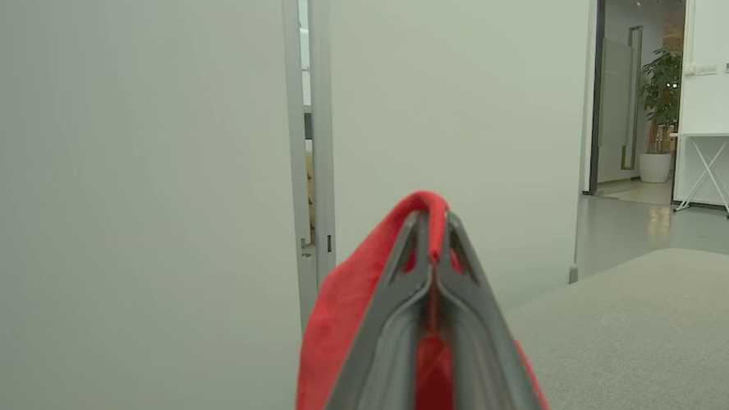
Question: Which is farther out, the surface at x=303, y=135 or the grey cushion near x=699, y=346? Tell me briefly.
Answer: Looks like the surface at x=303, y=135.

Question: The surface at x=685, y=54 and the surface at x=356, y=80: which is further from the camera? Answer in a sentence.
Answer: That's the surface at x=685, y=54.

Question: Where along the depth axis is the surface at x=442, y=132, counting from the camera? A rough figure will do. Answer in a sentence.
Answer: It's roughly 95cm from the lens.

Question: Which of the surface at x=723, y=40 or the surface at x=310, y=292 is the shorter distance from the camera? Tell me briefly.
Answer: The surface at x=310, y=292, by the look of it.

